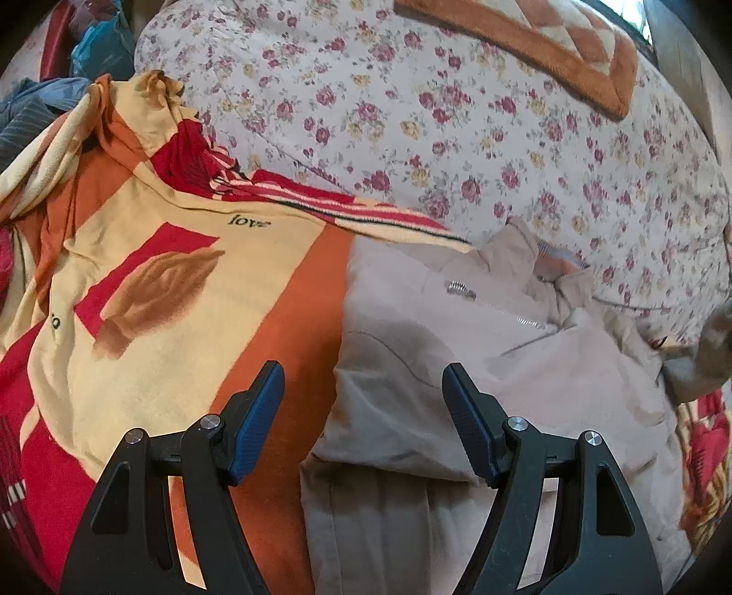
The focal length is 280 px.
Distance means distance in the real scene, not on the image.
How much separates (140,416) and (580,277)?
1.440 ft

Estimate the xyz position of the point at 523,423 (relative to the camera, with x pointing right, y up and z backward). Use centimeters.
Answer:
(5.0, -3.8, -7.1)

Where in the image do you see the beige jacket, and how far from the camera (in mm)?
(411,347), 162 mm

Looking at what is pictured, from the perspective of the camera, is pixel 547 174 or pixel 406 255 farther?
pixel 547 174

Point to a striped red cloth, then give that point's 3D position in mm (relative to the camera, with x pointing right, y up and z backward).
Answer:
(320, 201), at (-49, 114, -311)

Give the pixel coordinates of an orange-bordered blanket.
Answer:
[549, 41]

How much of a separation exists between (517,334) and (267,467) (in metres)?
0.208

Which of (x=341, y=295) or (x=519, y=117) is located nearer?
(x=341, y=295)

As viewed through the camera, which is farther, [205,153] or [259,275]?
[205,153]

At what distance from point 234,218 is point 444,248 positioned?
0.234m

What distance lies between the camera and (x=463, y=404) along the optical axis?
0.090 m

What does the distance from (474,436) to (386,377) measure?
0.227 feet

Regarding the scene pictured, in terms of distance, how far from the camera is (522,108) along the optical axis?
0.886 ft

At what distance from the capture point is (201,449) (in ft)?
0.198

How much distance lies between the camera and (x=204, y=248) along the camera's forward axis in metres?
0.230

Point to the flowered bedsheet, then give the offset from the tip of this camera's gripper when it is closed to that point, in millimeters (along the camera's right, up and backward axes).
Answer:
(411,114), offset (61, 265, -162)

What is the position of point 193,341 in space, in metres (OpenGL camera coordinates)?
(-0.105, -0.025, -0.152)

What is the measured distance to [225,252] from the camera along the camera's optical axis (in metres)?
0.219

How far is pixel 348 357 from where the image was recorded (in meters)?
0.151

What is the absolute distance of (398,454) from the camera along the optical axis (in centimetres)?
11.2

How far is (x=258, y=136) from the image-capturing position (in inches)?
12.31
